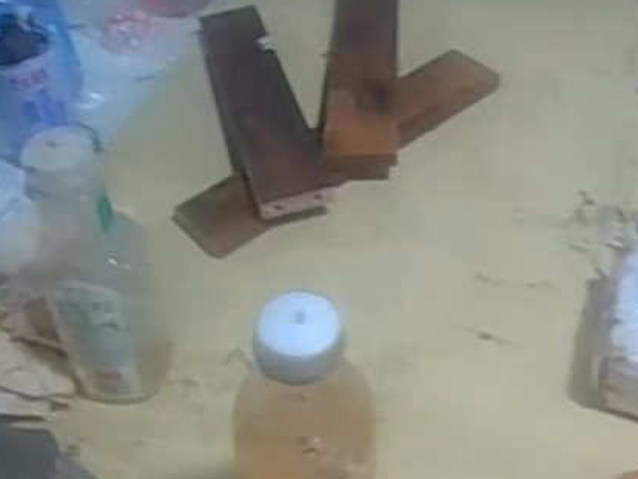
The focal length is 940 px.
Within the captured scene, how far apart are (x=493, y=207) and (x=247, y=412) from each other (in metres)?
0.360

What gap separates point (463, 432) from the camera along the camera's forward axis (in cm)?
61.3

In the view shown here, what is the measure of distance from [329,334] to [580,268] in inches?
13.55

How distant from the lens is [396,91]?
0.818 meters

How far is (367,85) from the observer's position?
2.699ft

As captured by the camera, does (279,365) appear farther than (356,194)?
No

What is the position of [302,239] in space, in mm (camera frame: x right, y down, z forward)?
(-13, 0, 728)

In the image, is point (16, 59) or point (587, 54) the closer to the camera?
point (16, 59)

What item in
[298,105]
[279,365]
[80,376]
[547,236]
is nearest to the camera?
[279,365]

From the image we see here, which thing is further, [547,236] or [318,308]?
[547,236]

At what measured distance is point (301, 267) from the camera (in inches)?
27.91

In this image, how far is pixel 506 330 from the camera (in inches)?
26.25

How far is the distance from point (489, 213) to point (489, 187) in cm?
2.8

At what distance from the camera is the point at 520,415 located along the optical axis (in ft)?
2.029

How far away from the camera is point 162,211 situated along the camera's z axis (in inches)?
29.52

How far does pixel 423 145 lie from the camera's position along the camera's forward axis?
0.793 m

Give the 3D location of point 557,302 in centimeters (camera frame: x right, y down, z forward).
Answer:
(17.1, 4.5, 67.9)

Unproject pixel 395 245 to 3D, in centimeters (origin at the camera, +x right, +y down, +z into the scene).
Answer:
(5.9, 0.5, 72.7)

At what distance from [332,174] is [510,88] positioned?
0.654ft

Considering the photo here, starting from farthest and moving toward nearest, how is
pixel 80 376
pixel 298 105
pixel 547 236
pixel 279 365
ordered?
pixel 298 105, pixel 547 236, pixel 80 376, pixel 279 365

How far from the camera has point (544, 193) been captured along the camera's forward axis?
0.752 metres

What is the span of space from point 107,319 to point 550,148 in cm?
40.4

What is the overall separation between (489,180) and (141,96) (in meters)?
0.346
